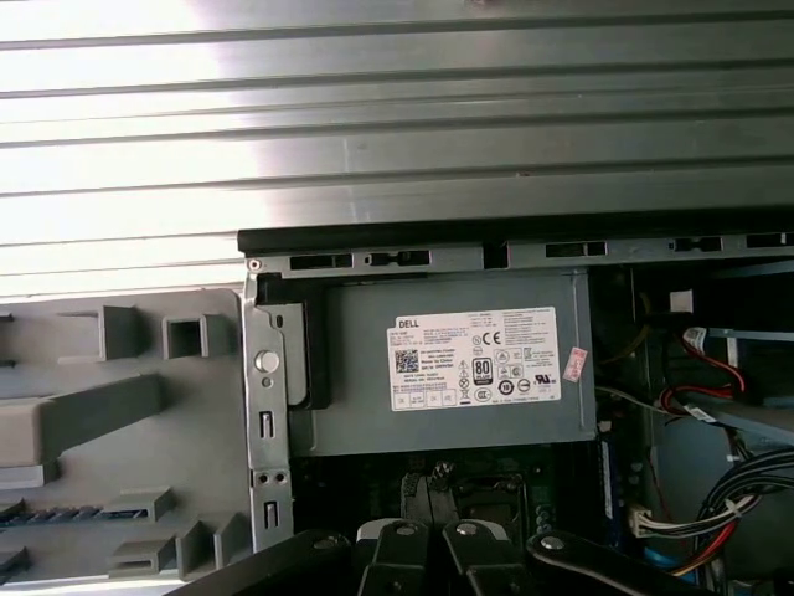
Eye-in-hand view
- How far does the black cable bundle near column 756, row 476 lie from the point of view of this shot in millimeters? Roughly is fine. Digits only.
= 309
